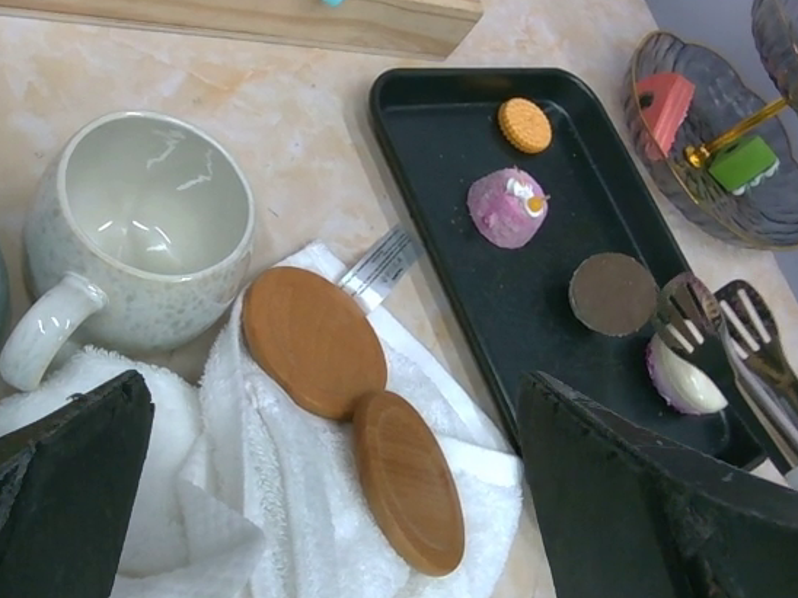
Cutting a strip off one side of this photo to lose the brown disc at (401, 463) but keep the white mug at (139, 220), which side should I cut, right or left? right
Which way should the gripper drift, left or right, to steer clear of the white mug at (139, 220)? right
